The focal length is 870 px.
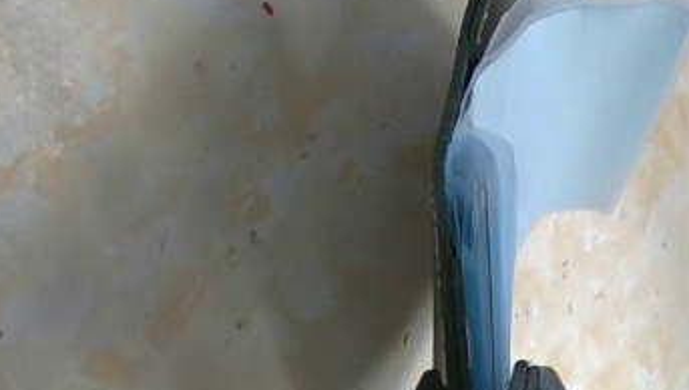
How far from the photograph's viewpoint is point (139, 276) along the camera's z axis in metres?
0.187

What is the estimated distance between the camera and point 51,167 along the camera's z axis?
0.176 m

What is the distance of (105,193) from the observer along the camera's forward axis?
0.182 metres

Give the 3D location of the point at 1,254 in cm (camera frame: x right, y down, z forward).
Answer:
(-6.1, 1.1, 17.0)

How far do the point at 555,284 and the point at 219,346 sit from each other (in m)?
0.120

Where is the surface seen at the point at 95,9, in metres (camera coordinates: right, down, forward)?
(-0.046, -0.035, 0.180)

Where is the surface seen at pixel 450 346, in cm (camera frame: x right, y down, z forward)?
(1.6, 2.2, 12.5)

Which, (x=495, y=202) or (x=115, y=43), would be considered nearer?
(x=495, y=202)

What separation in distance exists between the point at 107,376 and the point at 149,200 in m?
0.037

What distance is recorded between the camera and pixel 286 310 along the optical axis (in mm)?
208

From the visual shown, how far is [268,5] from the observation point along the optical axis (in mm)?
204

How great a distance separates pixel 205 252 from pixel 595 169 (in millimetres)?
90

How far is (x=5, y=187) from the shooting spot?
0.560 feet

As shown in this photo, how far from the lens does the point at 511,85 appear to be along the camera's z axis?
0.539 ft

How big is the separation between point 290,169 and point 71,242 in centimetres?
5.2

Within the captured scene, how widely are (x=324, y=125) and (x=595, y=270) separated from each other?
0.122 metres

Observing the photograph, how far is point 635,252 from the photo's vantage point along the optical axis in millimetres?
301

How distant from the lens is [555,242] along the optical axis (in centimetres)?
27.1

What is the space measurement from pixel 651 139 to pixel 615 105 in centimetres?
12.6
